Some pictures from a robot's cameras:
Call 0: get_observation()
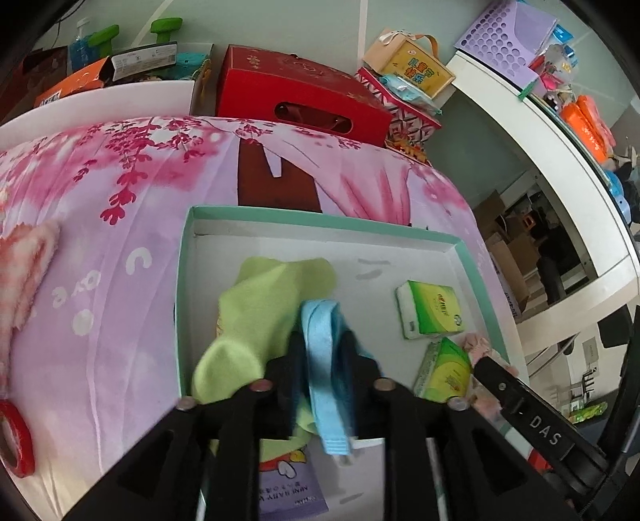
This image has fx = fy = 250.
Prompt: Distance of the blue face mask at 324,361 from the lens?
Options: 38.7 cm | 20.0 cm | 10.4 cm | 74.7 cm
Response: 10.4 cm

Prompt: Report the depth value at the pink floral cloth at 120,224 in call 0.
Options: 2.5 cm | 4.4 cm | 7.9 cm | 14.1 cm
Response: 14.1 cm

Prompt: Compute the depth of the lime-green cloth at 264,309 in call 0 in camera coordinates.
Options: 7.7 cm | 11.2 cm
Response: 11.2 cm

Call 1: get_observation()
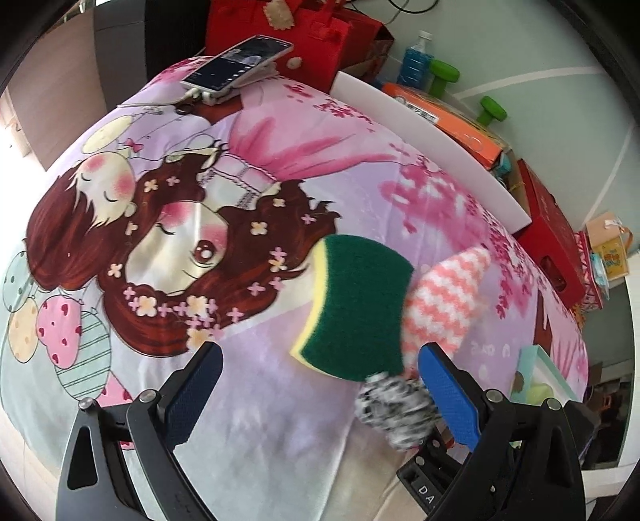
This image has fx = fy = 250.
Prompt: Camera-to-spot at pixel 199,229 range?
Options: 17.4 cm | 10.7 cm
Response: 17.4 cm

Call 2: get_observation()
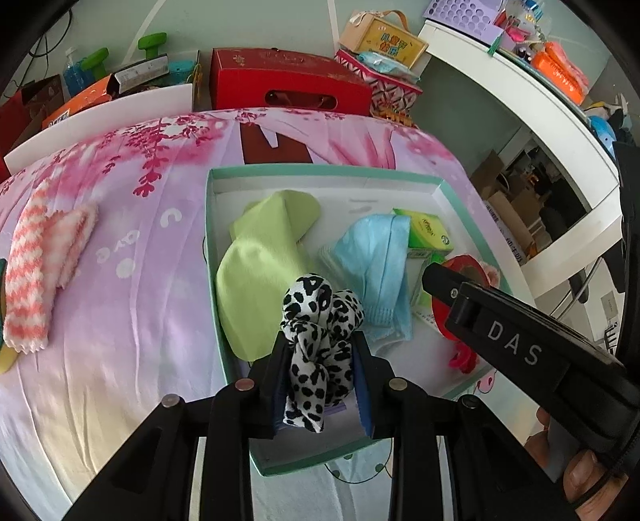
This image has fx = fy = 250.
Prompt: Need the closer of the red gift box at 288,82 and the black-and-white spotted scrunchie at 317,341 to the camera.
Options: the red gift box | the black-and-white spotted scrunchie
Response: the black-and-white spotted scrunchie

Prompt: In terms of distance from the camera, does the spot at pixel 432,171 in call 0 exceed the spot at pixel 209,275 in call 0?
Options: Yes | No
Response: Yes

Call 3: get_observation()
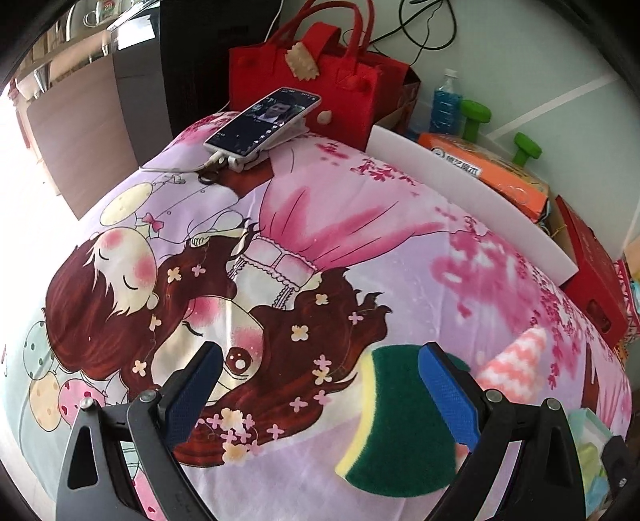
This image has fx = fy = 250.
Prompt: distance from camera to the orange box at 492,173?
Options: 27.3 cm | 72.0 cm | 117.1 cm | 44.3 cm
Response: 27.3 cm

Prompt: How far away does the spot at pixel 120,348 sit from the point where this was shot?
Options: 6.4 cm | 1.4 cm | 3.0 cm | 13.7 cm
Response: 13.7 cm

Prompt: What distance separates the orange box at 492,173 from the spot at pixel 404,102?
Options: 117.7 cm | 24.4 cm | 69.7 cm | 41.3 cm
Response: 24.4 cm

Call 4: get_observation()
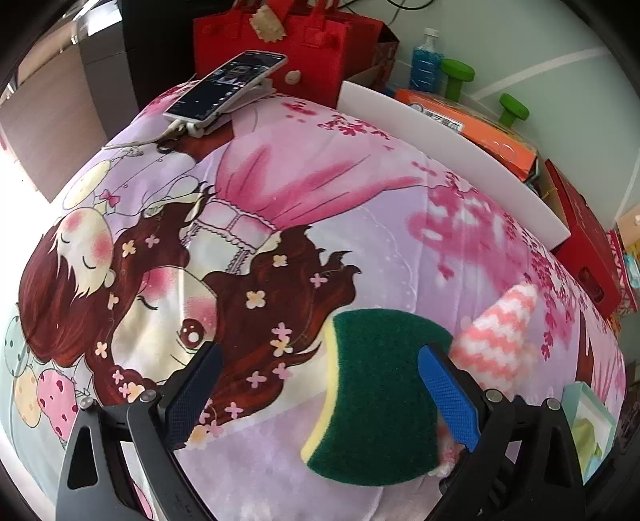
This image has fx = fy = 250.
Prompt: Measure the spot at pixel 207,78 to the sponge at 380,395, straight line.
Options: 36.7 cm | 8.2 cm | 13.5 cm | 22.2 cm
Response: 36.7 cm

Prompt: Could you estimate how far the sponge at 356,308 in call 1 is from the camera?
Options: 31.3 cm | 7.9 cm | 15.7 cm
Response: 15.7 cm

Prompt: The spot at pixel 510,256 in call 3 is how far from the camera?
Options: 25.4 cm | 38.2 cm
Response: 25.4 cm

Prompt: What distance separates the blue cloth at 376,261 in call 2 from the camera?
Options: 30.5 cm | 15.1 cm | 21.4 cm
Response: 15.1 cm

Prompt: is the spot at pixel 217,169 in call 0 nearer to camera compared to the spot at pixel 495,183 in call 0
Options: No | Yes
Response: Yes

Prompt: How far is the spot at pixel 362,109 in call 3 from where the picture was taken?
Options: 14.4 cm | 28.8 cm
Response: 28.8 cm

